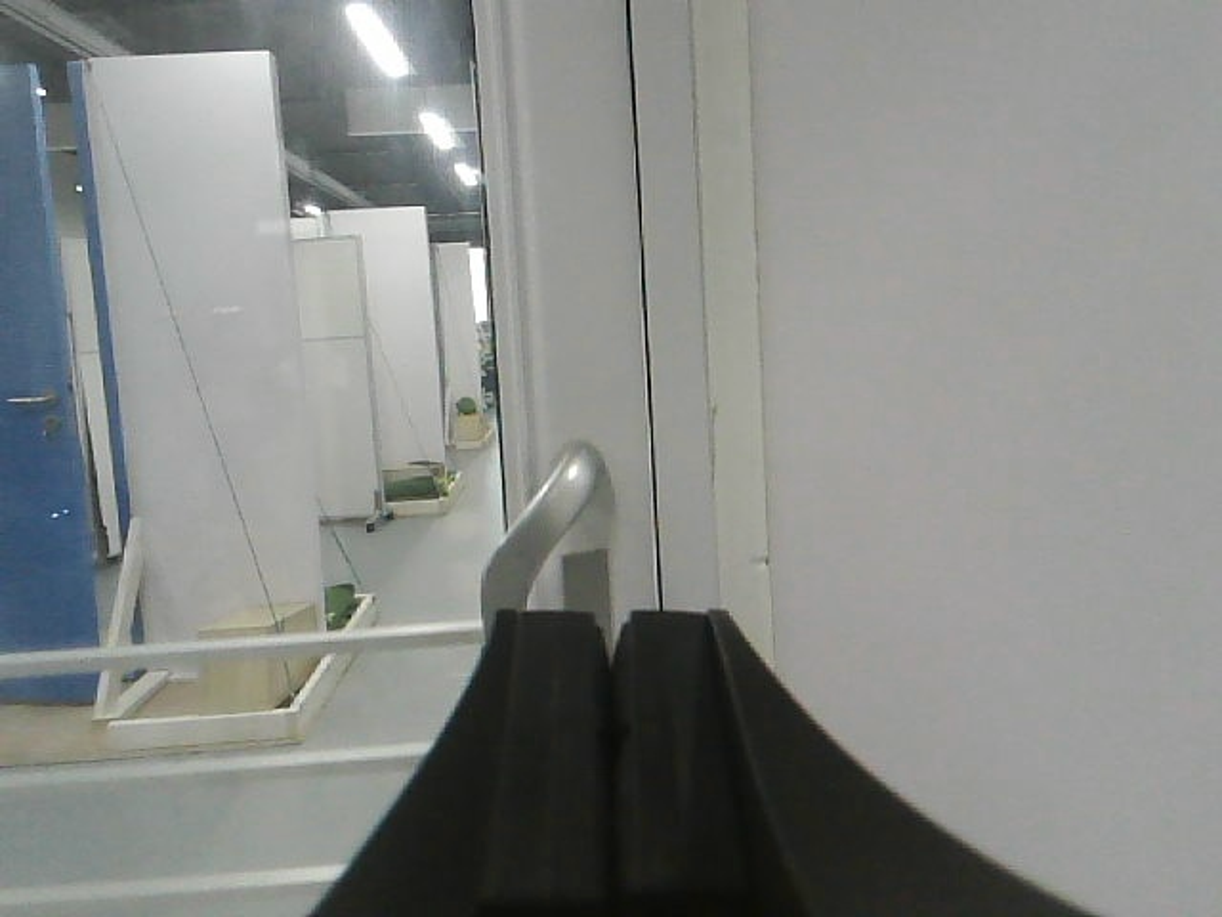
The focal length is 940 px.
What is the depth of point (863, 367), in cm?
52.2
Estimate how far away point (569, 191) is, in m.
0.49
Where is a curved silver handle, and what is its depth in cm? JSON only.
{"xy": [552, 516], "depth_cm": 48.4}
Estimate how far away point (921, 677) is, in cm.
54.6
